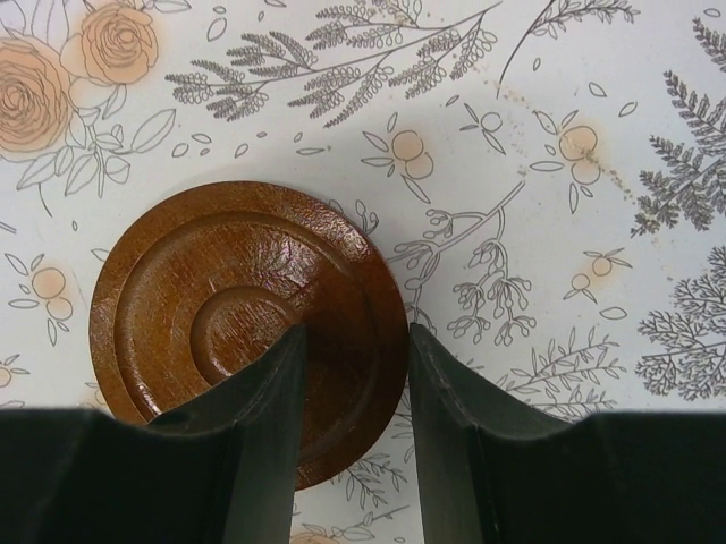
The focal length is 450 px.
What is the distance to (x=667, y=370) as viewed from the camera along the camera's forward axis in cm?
15.9

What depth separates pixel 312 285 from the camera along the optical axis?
148 millimetres

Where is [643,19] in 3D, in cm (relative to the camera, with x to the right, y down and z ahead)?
(9.2, -8.4, 14.4)

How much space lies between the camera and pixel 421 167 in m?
0.152

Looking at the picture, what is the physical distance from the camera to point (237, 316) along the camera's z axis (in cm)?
15.1

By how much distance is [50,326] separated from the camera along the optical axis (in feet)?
0.535

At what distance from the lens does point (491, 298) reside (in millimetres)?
158

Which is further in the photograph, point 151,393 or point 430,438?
point 151,393

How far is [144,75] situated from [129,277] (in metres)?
0.069

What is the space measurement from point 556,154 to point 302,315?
0.102m

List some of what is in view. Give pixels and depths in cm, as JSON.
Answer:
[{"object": "sixth coaster", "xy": [227, 317], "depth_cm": 15.2}]

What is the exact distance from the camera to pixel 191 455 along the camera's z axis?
0.047 metres

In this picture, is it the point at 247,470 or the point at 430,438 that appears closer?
the point at 247,470

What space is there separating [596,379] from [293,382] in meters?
0.115

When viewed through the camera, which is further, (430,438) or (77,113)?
(77,113)

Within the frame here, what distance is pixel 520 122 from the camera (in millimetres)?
149

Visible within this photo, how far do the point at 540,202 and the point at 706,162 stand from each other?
5.7 centimetres

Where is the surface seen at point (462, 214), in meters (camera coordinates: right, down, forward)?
(0.034, -0.021, 0.154)
